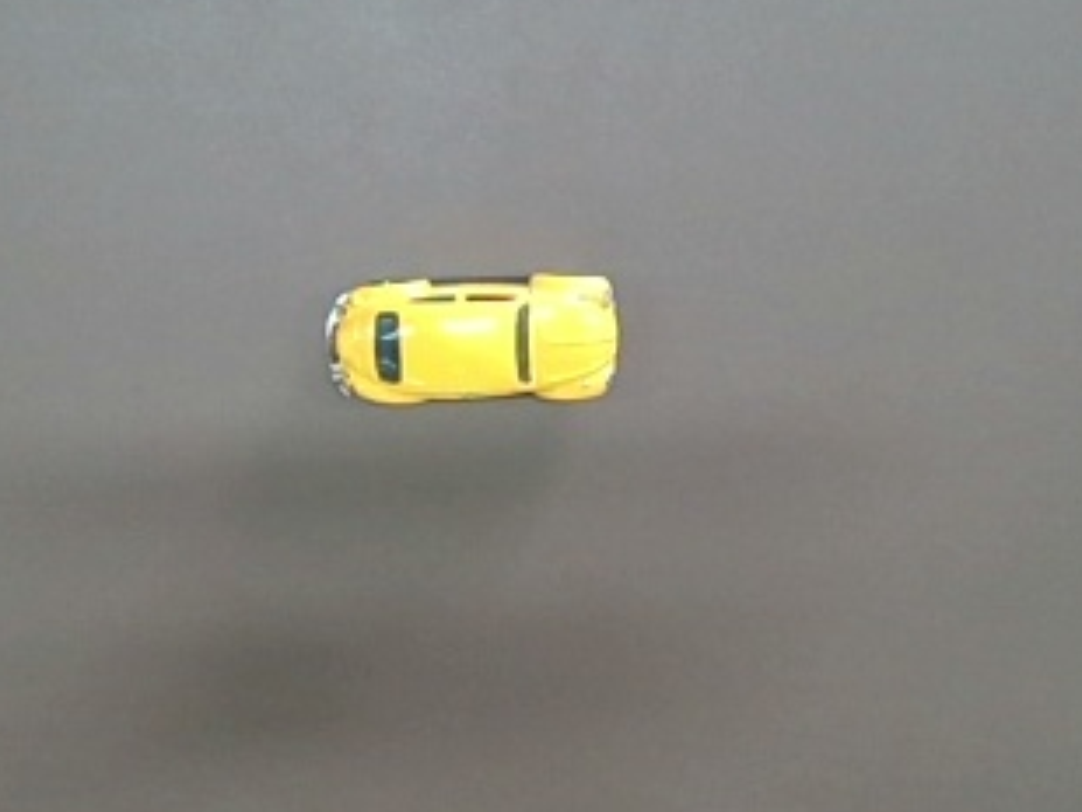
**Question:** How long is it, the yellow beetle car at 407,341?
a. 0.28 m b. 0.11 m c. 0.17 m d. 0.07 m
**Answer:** b.

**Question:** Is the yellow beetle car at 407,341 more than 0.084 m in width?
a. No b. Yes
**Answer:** a.

